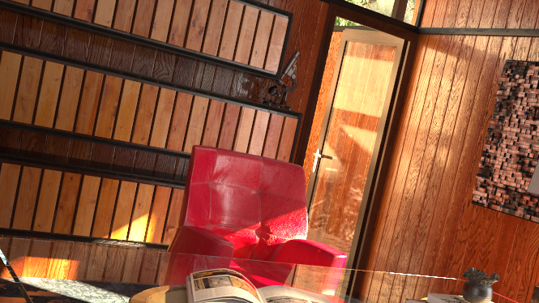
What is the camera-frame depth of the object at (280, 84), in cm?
425.7
